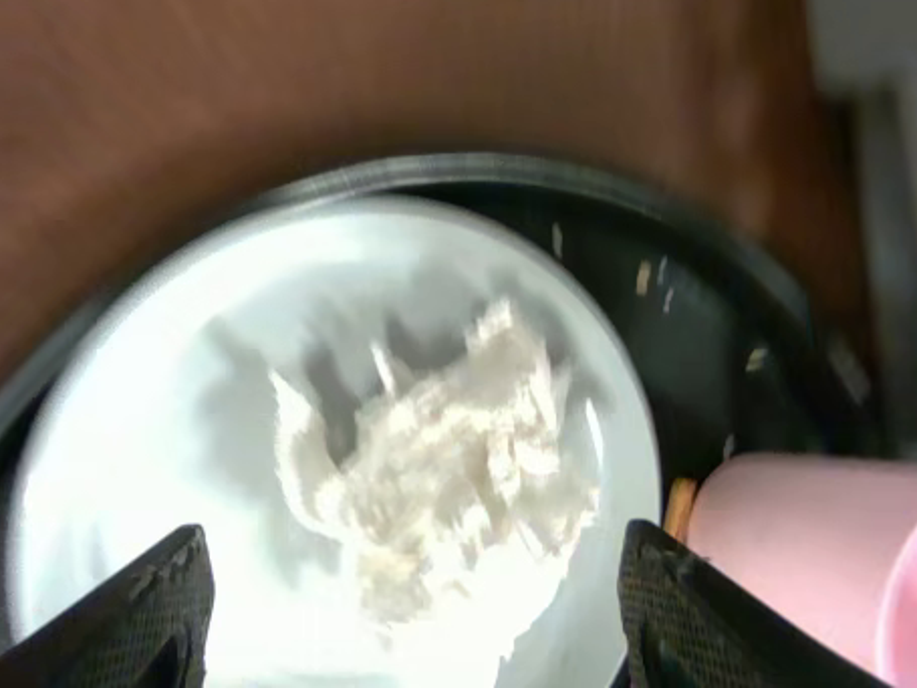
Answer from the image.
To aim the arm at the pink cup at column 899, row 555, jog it 5 in right and 2 in down.
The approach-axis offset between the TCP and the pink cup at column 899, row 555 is 2 in.
